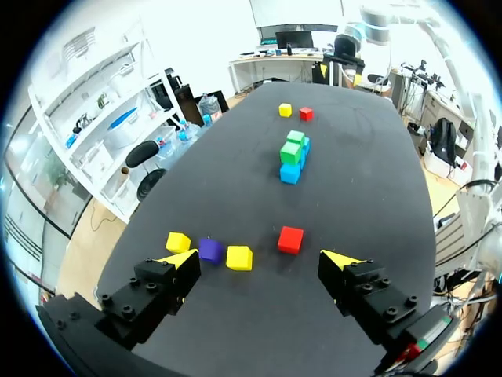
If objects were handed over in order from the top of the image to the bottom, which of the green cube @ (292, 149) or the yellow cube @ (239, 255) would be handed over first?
the green cube

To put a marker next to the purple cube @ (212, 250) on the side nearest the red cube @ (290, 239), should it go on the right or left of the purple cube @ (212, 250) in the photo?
right

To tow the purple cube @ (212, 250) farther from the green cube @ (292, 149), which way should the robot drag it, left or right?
left

